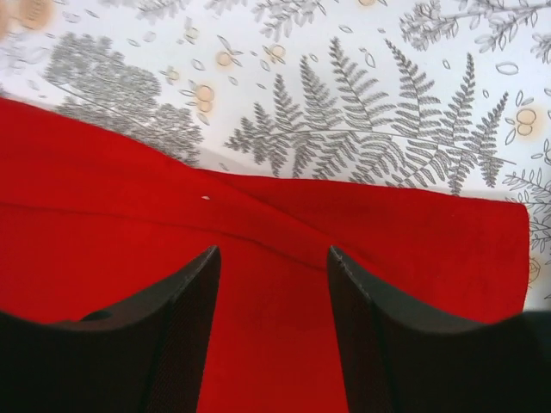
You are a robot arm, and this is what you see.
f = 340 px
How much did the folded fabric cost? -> I can't tell its price from the photo.
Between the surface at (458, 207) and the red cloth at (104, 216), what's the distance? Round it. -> 0.23 metres.
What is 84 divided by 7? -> It's 12.
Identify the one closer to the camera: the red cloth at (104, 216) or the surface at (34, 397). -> The surface at (34, 397).
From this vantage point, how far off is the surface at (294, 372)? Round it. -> 0.22 metres.
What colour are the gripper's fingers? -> The gripper's fingers are black.
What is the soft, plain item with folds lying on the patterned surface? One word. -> Cloth
